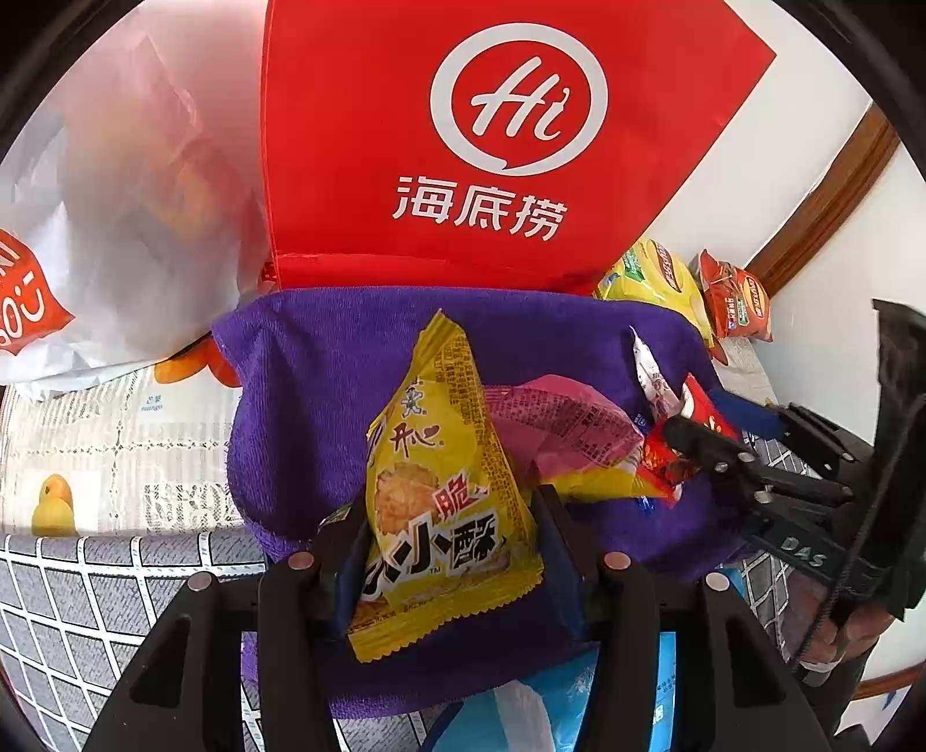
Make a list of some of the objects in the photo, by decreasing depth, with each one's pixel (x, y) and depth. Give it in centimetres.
- red snack bag: [737, 304]; 35.6 cm
- purple towel: [314, 368]; 18.3 cm
- pink snack package: [561, 431]; 13.6 cm

